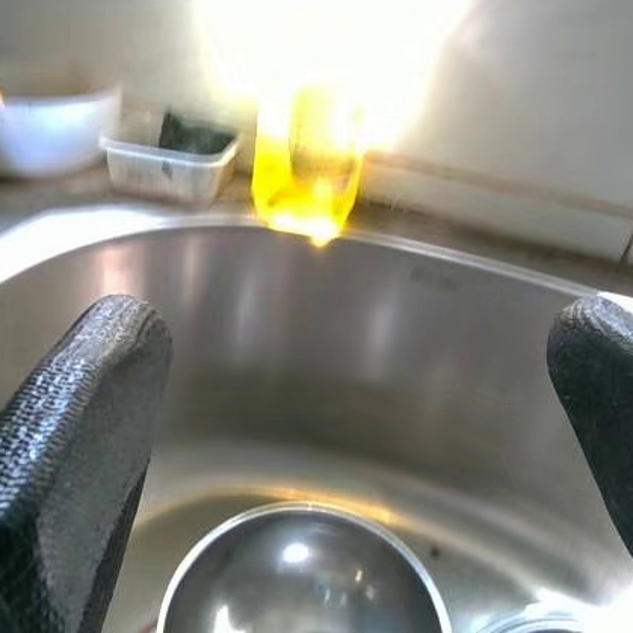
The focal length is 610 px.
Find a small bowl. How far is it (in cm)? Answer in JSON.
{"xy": [302, 571], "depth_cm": 36.0}
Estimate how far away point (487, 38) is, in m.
0.39
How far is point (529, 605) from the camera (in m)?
0.38
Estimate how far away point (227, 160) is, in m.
0.41
